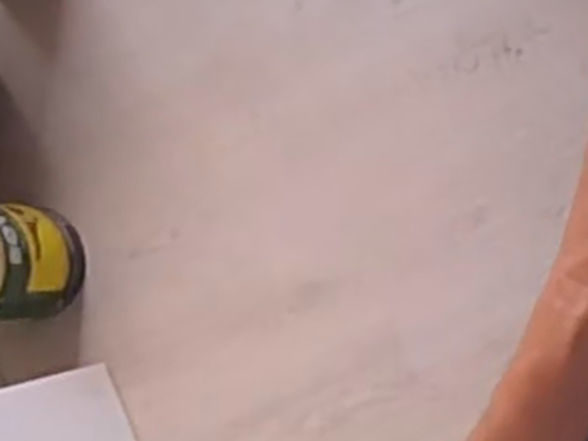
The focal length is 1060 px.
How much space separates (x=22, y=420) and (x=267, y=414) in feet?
1.02

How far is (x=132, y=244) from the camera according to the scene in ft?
5.21

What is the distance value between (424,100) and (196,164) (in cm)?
34.4

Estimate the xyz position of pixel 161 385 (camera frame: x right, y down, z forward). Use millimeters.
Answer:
(-180, 232, 1556)

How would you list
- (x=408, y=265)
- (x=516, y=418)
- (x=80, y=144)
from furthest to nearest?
(x=80, y=144)
(x=408, y=265)
(x=516, y=418)

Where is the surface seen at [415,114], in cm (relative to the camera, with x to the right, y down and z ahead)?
(17.1, -15.0, 148.0)

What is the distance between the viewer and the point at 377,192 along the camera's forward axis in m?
1.48

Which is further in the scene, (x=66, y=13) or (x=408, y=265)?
(x=66, y=13)

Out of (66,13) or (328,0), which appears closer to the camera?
(328,0)

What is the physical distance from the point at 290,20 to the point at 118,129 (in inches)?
11.87

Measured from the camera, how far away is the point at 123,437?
155.2cm

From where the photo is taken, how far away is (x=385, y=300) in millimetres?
1472

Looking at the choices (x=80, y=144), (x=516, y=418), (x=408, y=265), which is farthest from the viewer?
(x=80, y=144)

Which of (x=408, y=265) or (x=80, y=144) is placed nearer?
(x=408, y=265)

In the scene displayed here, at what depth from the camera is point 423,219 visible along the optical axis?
4.830 ft

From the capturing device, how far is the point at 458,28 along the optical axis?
1.47 m

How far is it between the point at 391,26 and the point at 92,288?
1.874 feet

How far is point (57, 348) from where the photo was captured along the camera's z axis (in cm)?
159.6

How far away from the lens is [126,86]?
5.316ft

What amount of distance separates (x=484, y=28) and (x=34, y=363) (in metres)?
0.79

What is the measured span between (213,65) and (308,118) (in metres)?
0.17

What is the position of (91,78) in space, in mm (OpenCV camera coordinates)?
(-288, -207, 1636)

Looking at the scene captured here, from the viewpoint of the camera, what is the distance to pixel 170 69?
1599mm
